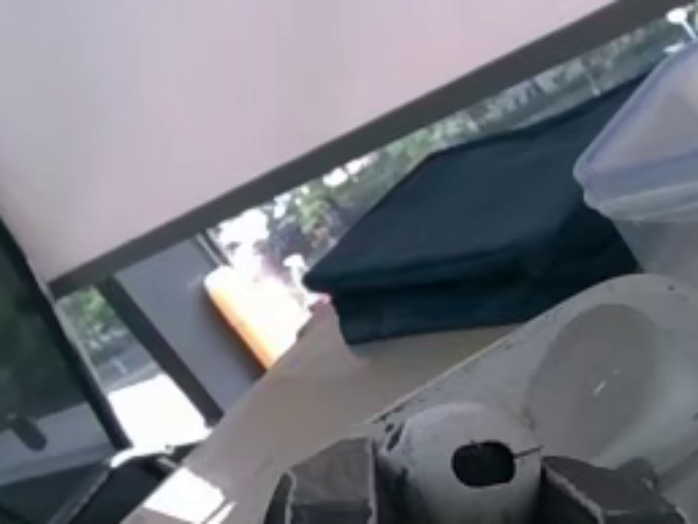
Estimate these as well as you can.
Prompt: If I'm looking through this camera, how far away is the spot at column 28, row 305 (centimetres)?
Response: 132.5 centimetres

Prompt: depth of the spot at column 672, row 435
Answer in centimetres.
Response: 11.0 centimetres

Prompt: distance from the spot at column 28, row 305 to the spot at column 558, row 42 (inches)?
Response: 29.6 inches

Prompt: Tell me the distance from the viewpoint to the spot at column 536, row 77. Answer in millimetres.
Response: 930 millimetres

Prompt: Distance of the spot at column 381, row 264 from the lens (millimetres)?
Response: 657 millimetres

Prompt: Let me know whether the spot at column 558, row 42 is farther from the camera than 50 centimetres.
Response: Yes

